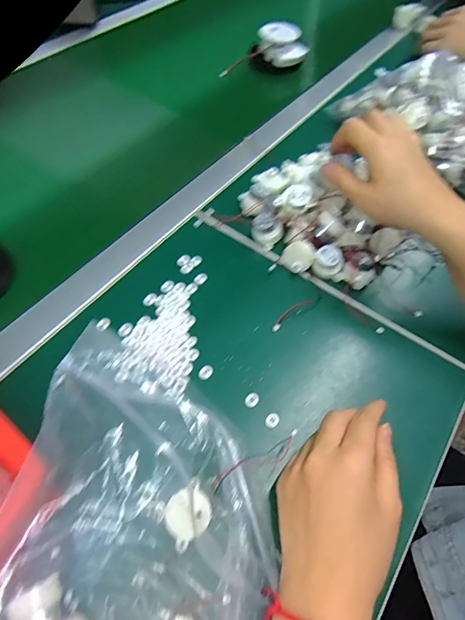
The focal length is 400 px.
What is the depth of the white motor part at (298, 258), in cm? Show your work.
Endpoints: (280, 257), (314, 257)
Real size ≈ 3.6 cm
Size in pixels = 314 - 280 = 34 px
Depth = focal length × real size / size in pixels = 400 × 3.6 / 34 = 42.4 cm
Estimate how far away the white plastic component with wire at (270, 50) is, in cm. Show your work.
Endpoints: (222, 71), (304, 60)
Real size ≈ 14.2 cm
Size in pixels = √((304 - 222)² + (71 - 60)²) = 83 px
Depth = focal length × real size / size in pixels = 400 × 14.2 / 83 = 68.4 cm
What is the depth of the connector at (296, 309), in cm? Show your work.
Endpoints: (271, 331), (318, 297)
Real size ≈ 6.0 cm
Size in pixels = √((318 - 271)² + (331 - 297)²) = 58 px
Depth = focal length × real size / size in pixels = 400 × 6.0 / 58 = 41.4 cm
